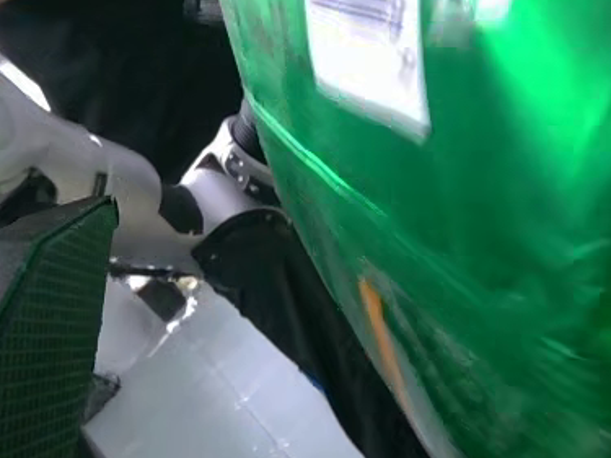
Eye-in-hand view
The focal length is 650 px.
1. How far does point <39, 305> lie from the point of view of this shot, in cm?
about 7.3 cm
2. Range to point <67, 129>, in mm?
about 316 mm
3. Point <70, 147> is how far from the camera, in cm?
about 30.8 cm
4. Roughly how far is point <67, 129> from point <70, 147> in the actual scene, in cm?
about 1.4 cm
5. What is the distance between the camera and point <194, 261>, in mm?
about 401 mm
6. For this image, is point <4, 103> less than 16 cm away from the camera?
no
